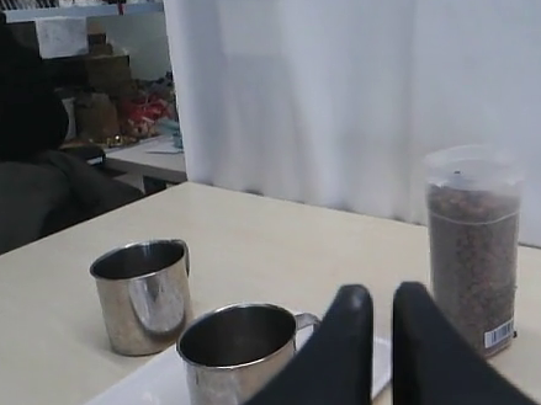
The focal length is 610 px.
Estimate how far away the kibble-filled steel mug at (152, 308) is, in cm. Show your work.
True size ≈ 10.2 cm
Opposite edges: (134, 243), (164, 348)
Size in pixels = √((164 - 134)² + (348 - 243)²) = 109 px
Depth = focal length · true size / size in pixels = 610 · 10.2 / 109 = 57.1 cm
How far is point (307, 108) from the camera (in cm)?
84.6
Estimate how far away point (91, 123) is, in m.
2.501
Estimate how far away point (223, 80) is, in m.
0.914
